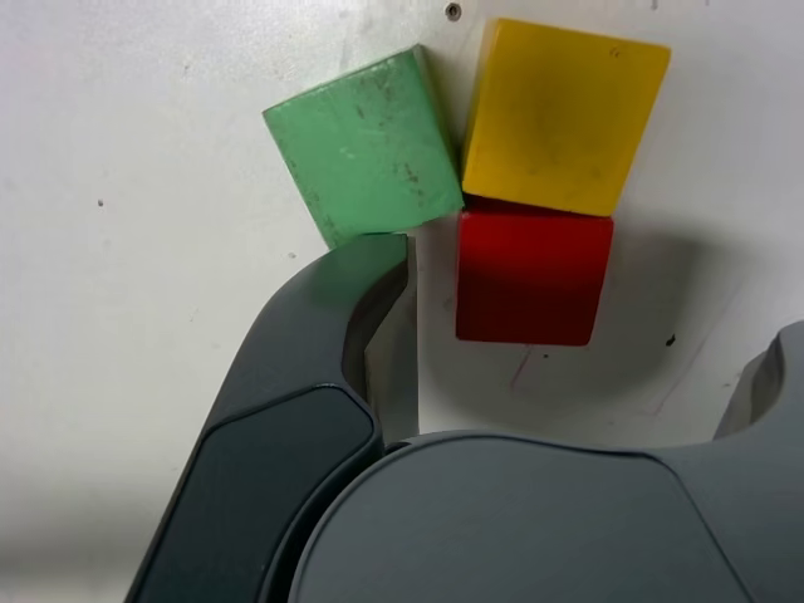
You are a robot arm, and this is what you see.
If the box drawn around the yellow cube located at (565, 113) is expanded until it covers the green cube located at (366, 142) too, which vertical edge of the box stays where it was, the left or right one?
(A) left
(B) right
(B)
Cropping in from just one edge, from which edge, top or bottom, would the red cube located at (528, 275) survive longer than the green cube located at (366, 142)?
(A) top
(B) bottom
(A)
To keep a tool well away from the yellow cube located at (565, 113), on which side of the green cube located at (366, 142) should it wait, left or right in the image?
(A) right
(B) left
(B)
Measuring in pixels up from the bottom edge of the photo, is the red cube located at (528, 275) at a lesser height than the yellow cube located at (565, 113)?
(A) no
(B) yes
(B)
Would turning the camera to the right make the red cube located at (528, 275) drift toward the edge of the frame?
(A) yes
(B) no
(B)
